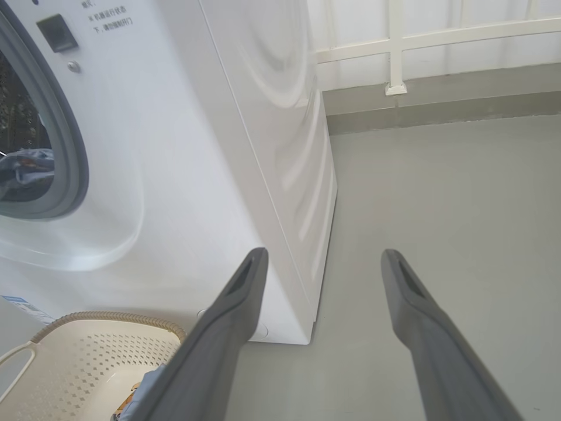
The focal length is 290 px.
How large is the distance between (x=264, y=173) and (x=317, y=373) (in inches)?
12.98

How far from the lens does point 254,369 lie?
472 millimetres

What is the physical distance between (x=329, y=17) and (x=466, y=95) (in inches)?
20.71

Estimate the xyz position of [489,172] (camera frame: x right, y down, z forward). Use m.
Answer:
(0.535, -0.100, 0.685)

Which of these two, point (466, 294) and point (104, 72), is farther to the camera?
point (466, 294)

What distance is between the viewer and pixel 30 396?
445mm

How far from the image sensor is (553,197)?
56.3 cm

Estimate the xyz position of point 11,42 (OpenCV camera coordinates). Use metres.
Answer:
(-0.208, -0.129, 0.243)

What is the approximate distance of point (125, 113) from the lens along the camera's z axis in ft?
0.80

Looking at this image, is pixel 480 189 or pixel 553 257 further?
pixel 480 189

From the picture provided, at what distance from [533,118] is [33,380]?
135.3 cm

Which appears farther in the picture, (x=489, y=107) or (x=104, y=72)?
(x=489, y=107)

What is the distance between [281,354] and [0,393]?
0.42 meters

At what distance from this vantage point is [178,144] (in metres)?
0.25

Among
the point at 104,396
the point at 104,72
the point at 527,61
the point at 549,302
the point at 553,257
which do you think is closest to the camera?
the point at 104,72

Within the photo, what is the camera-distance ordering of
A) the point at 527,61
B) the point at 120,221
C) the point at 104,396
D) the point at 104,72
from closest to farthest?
the point at 104,72, the point at 120,221, the point at 104,396, the point at 527,61

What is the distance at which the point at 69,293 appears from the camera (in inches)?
19.48

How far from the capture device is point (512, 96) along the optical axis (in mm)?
829

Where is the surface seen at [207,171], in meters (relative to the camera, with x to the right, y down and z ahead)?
(-0.063, -0.033, 0.258)

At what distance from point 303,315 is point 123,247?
10.25 inches

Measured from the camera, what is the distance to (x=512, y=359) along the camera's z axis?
35.8cm

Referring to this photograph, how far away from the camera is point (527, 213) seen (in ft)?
1.81

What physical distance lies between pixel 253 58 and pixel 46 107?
0.19 metres
